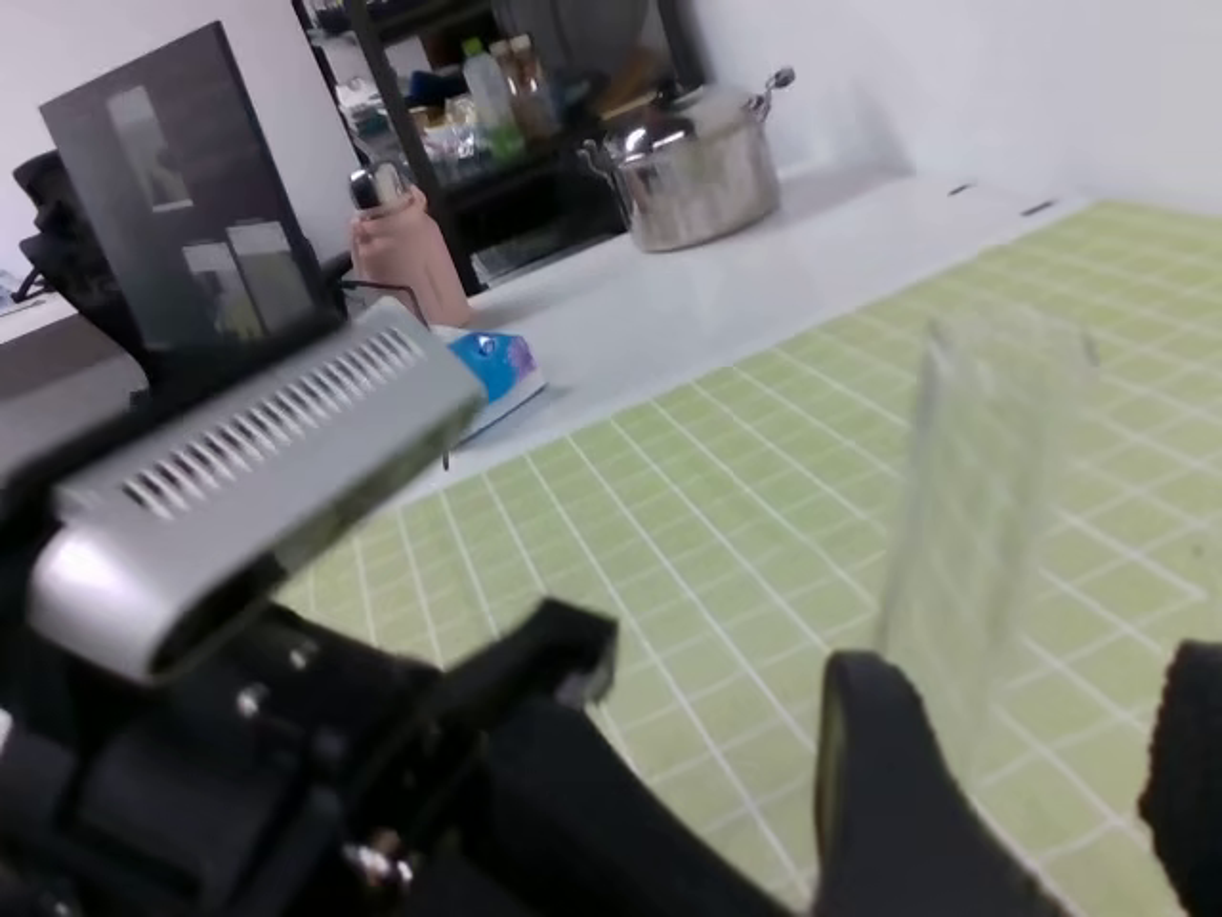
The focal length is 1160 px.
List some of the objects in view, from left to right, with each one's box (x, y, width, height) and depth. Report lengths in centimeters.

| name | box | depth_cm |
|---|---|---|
| black office chair | [13, 151, 136, 222] | 243.0 |
| black computer monitor | [42, 23, 294, 340] | 119.4 |
| green cutting mat | [288, 204, 934, 713] | 75.1 |
| pink bottle | [351, 162, 123, 165] | 138.0 |
| black shelf | [443, 128, 153, 82] | 184.4 |
| clear plastic bottle | [464, 38, 61, 122] | 187.3 |
| clear plastic bottle | [489, 40, 46, 101] | 186.0 |
| clear plastic bottle | [510, 34, 49, 105] | 191.0 |
| stainless steel pot | [582, 67, 212, 185] | 135.9 |

